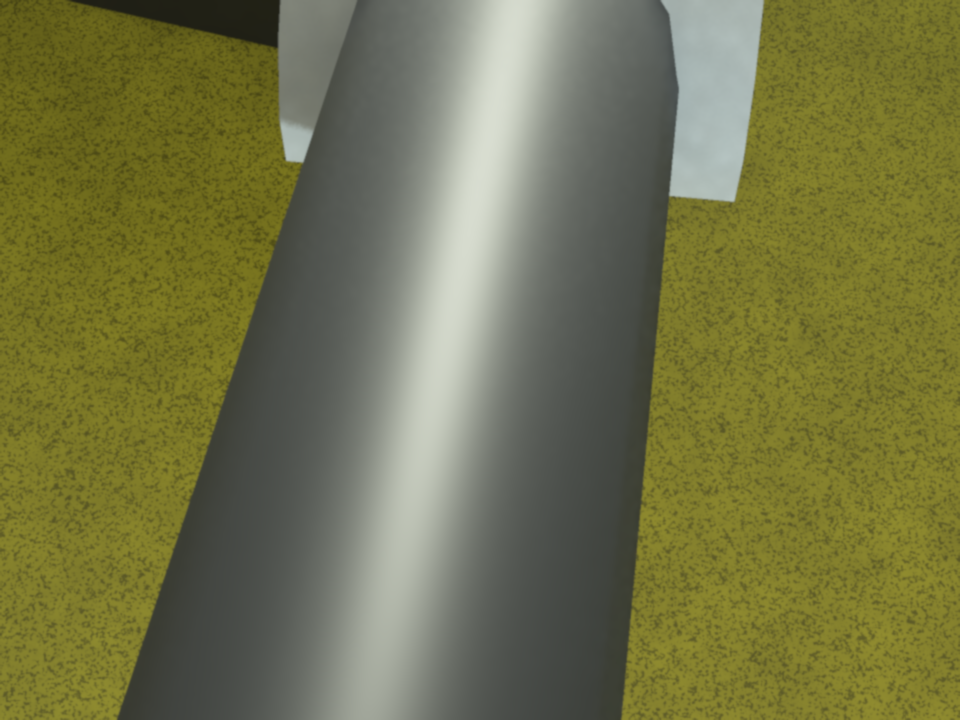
sensor-to-spot at pixel (x=242, y=552) distance (cm): 28.7
the spot at pixel (x=431, y=464) observed depth (cm): 29.5
the spot at pixel (x=511, y=437) vs the spot at pixel (x=568, y=197) nearer: spot at pixel (x=511, y=437)
